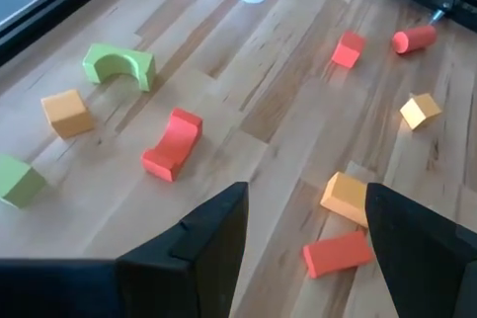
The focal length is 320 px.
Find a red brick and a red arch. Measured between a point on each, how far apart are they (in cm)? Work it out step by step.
Red brick: pixel (339, 252), depth ≈ 29.4 cm
Red arch: pixel (173, 143), depth ≈ 31.0 cm
Gap in the image plane ≈ 18.7 cm
Depth gap = 31.0 - 29.4 = 1.6 cm
Straight-line distance = sqrt(gap in the image plane^2 + depth gap^2) = sqrt(18.7^2 + 1.6^2) = 18.8 cm
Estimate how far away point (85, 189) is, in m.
0.283
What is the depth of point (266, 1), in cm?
45.1
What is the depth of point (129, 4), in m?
0.394
